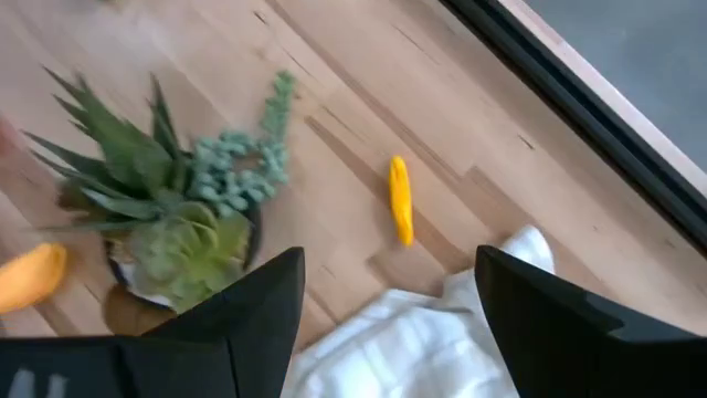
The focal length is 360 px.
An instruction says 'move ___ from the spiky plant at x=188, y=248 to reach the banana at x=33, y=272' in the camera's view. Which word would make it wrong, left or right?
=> right
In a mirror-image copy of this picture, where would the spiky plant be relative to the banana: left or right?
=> left
